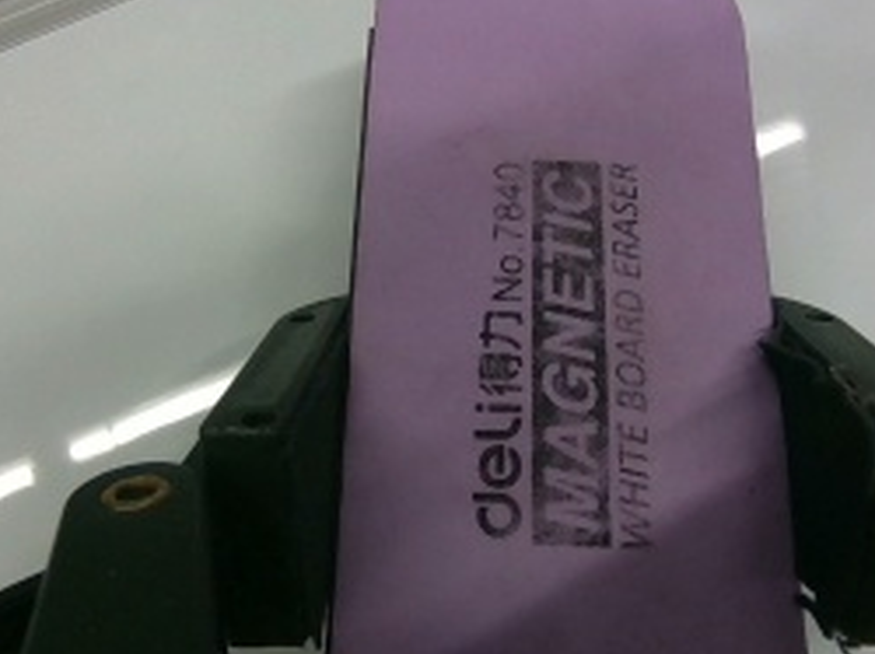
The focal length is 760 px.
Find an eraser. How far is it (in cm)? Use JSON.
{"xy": [565, 617], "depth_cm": 7.4}
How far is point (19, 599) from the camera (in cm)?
6.1
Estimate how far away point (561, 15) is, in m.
0.095
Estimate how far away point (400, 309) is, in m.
0.083
